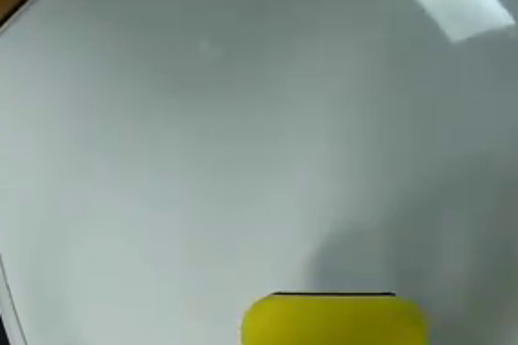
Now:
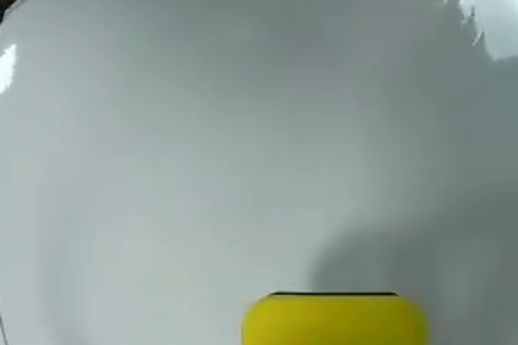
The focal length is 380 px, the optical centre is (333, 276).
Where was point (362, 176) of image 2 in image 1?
[357, 155]
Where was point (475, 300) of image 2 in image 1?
[480, 251]
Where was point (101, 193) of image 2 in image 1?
[106, 209]
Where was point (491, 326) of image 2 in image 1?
[499, 272]
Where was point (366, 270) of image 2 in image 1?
[375, 238]
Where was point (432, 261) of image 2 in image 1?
[434, 221]
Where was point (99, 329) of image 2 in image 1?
[121, 342]
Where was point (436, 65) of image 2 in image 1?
[406, 49]
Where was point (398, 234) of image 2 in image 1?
[399, 201]
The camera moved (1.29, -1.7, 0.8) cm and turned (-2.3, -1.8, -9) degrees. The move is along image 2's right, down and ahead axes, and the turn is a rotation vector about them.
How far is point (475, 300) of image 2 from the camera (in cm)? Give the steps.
In image 1: (480, 251)
Lens distortion: too large to triangulate
Depth ≈ 15.1 cm
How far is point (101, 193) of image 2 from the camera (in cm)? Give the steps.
In image 1: (106, 209)
Lens distortion: too large to triangulate
Depth ≈ 16.5 cm
